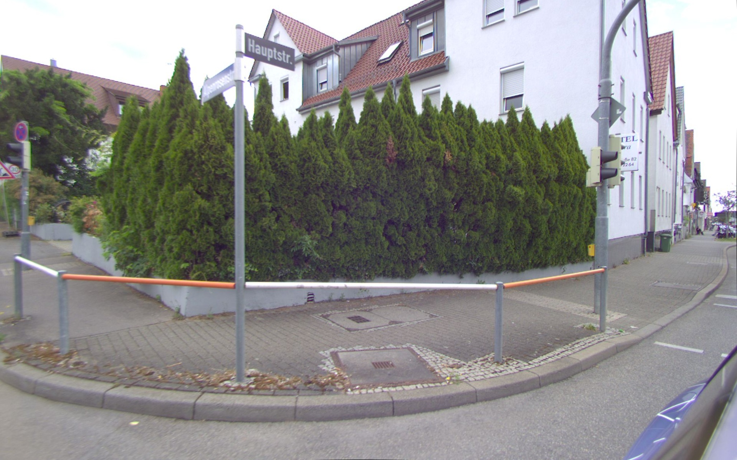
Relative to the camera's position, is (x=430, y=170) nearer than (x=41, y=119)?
Yes

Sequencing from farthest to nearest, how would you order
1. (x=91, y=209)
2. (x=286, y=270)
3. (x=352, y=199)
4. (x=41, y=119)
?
(x=41, y=119), (x=91, y=209), (x=352, y=199), (x=286, y=270)

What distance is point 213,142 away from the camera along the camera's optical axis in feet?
16.9

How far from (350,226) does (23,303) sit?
17.2 feet

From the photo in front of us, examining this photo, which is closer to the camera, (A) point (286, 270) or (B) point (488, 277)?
(A) point (286, 270)

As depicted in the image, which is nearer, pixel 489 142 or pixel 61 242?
pixel 489 142

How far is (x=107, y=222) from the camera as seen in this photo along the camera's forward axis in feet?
23.2

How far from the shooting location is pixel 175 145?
5.17 m

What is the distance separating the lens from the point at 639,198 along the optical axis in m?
15.9

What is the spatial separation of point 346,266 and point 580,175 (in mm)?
6615

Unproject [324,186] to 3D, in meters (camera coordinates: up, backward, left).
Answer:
(0.60, -6.00, 0.62)

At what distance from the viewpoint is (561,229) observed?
9220mm

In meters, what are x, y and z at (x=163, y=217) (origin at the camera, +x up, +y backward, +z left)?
(0.11, -5.29, 2.78)

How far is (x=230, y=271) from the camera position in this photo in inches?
210

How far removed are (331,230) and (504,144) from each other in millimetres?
4524

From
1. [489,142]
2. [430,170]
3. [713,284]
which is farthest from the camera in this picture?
[713,284]

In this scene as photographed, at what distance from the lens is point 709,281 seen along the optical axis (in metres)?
9.76

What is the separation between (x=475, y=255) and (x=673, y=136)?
24.8 m

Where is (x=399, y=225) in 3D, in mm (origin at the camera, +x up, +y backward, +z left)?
(-5, -6857, -649)

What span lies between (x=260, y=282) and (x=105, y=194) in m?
4.07

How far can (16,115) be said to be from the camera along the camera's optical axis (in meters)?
16.9

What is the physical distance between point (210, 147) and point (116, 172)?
271 cm

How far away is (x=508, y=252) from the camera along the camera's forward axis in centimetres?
838
